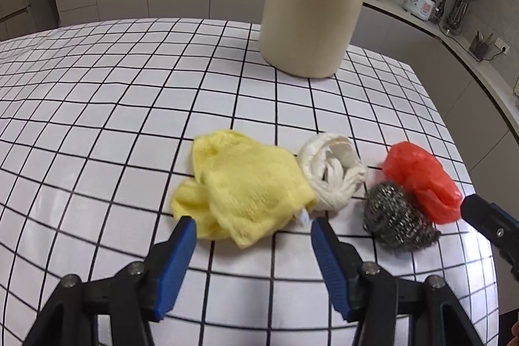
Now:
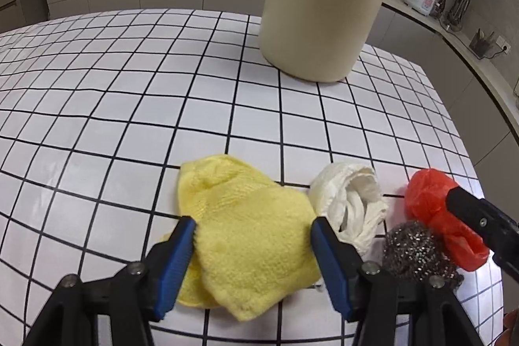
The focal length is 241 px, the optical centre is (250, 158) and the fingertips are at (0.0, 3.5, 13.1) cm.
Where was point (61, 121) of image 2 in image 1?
[90, 109]
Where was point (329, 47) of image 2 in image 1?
[316, 45]
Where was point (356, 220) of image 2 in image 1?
[336, 177]
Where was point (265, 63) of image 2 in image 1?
[264, 63]
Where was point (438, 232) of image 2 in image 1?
[410, 189]
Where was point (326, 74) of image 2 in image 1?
[315, 70]
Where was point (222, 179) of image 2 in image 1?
[227, 146]
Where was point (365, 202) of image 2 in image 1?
[345, 168]
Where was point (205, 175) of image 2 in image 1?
[214, 142]
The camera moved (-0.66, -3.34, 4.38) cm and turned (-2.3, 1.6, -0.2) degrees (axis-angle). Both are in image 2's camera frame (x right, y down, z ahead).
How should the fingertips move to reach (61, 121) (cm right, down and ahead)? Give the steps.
In image 1: (90, 109)
Lens distortion: too large to triangulate
Depth ≈ 18.1 cm
Right of the camera ≈ -18.7 cm
Down from the camera ≈ -3.7 cm
Offset = (right, down, depth) - fingertips = (-18.7, -3.7, 18.1) - (0.0, 3.5, 13.1) = (-18.7, -7.2, 5.0) cm
Is that point where the fingertips would close? no
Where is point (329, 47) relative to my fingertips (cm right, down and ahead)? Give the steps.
In image 1: (316, 45)
Lens distortion: significant, but it mostly cancels in the depth
Without the rotation = (316, 45) rotated by (2.3, -1.6, 0.2) degrees = (310, 34)
Parallax in x = 310 - 329 = -19 px
Pixels from centre = 310 - 250 = 60 px
Depth = (focal length × move right - pixels from centre × move ahead) / parallax = (241 × (-0.66) - 60 × 4.38) / (-19) = (-159.06 - 262.8) / (-19) = -421.86 / (-19) = 22.2 cm
Right of the camera ≈ 8.2 cm
Down from the camera ≈ -11.6 cm
Offset = (right, down, depth) - fingertips = (8.2, -11.6, 22.2) - (0.0, 3.5, 13.1) = (8.2, -15.1, 9.1) cm
Is that point where the fingertips would close? no
